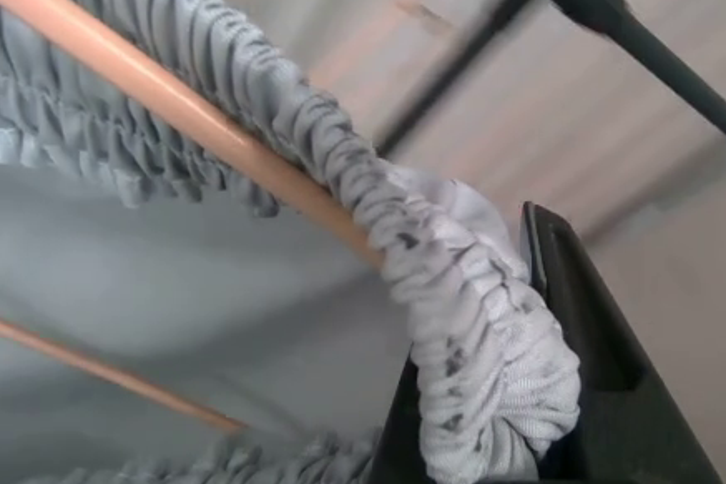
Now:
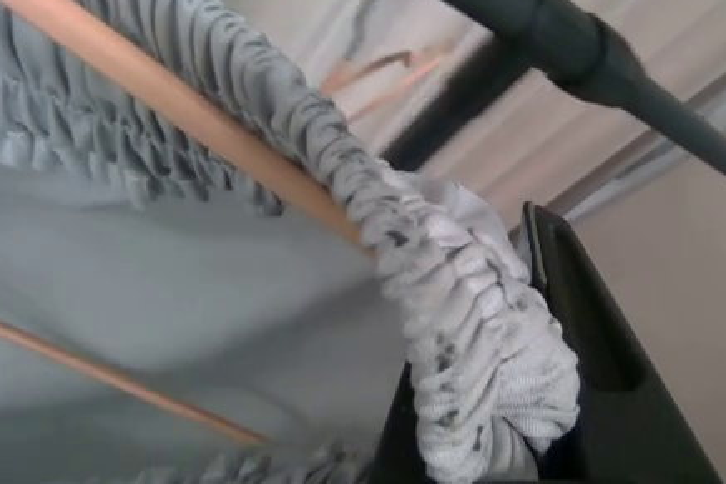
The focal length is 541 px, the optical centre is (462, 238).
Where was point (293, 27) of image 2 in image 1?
[371, 40]
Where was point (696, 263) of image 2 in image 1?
[725, 278]
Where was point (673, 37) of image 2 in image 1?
[711, 69]
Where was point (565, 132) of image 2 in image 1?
[607, 155]
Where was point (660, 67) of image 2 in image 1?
hidden
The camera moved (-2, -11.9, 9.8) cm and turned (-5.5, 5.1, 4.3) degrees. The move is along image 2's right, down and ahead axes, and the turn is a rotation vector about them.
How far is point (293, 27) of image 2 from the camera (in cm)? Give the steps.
In image 1: (371, 40)
Lens distortion: small
With the camera's turn undone = (371, 40) rotated by (5.5, -5.1, -4.3) degrees = (298, -16)
Shift in y = -16 − 27 = -43 px
Pixels from centre = -16 − 238 = -254 px
Depth = (focal length × move down − pixels from centre × move ahead) ÷ shift = (541 × (-11.9) − (-254) × 9.8) ÷ (-43) = (-6437.9 − (-2489.2)) ÷ (-43) = -3948.7 ÷ (-43) = 91.8 cm
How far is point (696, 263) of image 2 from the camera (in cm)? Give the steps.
In image 1: (725, 278)
Lens distortion: small
With the camera's turn undone = (725, 278) rotated by (5.5, -5.1, -4.3) degrees = (668, 208)
Shift in y = 208 − 263 = -55 px
Pixels from centre = 208 − 238 = -30 px
Depth = (focal length × move down − pixels from centre × move ahead) ÷ shift = (541 × (-11.9) − (-30) × 9.8) ÷ (-55) = (-6437.9 − (-294)) ÷ (-55) = -6143.9 ÷ (-55) = 111.7 cm
